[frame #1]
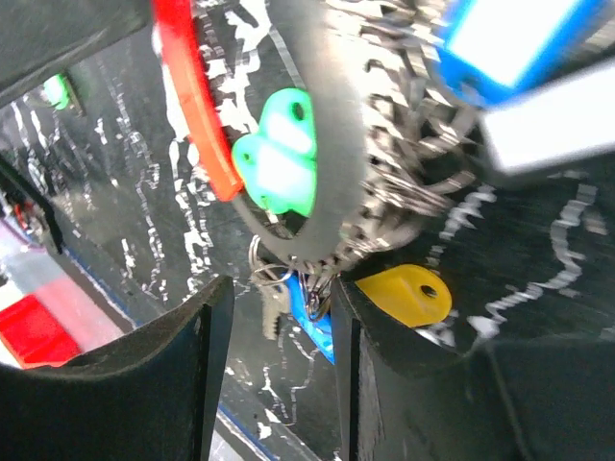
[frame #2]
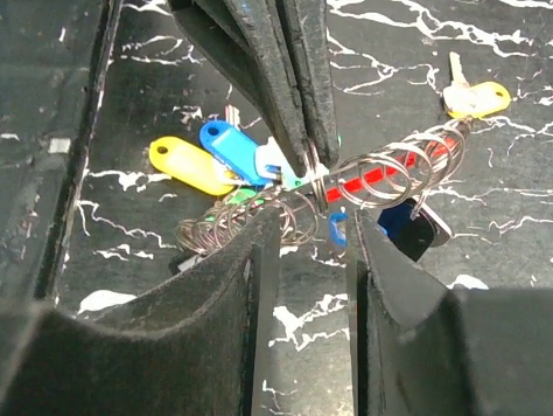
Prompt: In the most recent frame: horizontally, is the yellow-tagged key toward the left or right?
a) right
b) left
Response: b

